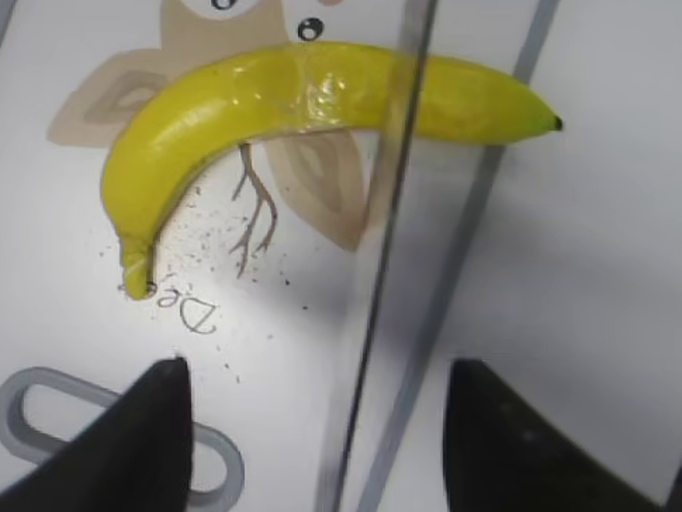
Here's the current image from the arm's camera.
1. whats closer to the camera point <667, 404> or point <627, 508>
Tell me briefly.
Looks like point <627, 508>.
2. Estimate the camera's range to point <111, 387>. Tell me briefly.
30.3 centimeters.
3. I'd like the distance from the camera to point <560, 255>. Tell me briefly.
30.4 centimeters, roughly.
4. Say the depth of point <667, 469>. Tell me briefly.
31.3 centimeters or so.
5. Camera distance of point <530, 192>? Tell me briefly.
Around 30.1 centimeters.
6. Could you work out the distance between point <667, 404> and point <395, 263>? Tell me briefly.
~13.1 centimeters
